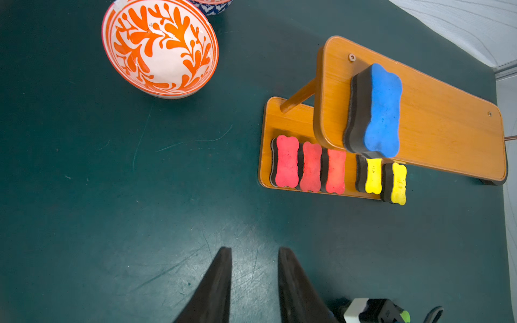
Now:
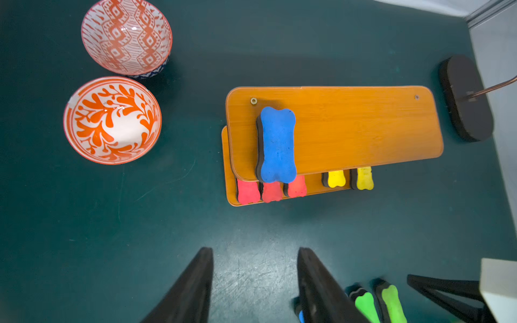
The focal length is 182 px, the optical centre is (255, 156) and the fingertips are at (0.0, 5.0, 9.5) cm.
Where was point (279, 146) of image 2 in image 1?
[385, 111]
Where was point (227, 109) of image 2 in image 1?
[324, 56]
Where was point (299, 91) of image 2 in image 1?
[394, 65]
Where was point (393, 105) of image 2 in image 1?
[470, 114]
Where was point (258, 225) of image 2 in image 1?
[284, 215]
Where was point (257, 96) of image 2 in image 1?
[355, 54]
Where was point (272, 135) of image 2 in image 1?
[380, 97]
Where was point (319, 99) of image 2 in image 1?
[410, 82]
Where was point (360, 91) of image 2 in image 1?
[445, 89]
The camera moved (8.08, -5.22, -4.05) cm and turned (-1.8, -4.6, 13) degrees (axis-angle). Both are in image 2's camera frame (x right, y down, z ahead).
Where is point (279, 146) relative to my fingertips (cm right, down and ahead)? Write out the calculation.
In image 1: (385, 111)
Lens distortion: small
With the camera's turn undone = (385, 111) rotated by (1.8, 4.6, -13) degrees = (394, 70)
Disparity in x = 394 - 279 = 115 px
Pixels from centre = 394 - 255 = 139 px
Depth = (focal length × move right - pixels from centre × move ahead) / disparity = (182 × 8.08 - 139 × (-4.05)) / 115 = (1470.56 - (-562.95)) / 115 = 2033.51 / 115 = 17.7 cm
Right of the camera = (x - centre x) × depth / focal length = (279 - 255) × 17.7 / 182 = 2.3 cm
Down from the camera = (y - centre y) × depth / focal length = (146 - 156) × 17.7 / 182 = -1.0 cm
Offset = (right, down, depth) - fingertips = (2.3, -1.0, 17.7) - (0.0, 5.0, 9.5) = (2.3, -6.0, 8.2) cm
Between the fingers? no
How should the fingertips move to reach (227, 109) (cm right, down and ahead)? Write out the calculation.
In image 1: (324, 56)
Lens distortion: small
With the camera's turn undone = (324, 56) rotated by (1.8, 4.6, -13) degrees = (316, 30)
Disparity in x = 316 - 227 = 89 px
Pixels from centre = 316 - 255 = 61 px
Depth = (focal length × move right - pixels from centre × move ahead) / disparity = (182 × 8.08 - 61 × (-4.05)) / 89 = (1470.56 - (-247.05)) / 89 = 1717.61 / 89 = 19.3 cm
Right of the camera ≈ -3.0 cm
Down from the camera ≈ -4.7 cm
Offset = (right, down, depth) - fingertips = (-3.0, -4.7, 19.3) - (0.0, 5.0, 9.5) = (-3.0, -9.7, 9.8) cm
Between the fingers? no
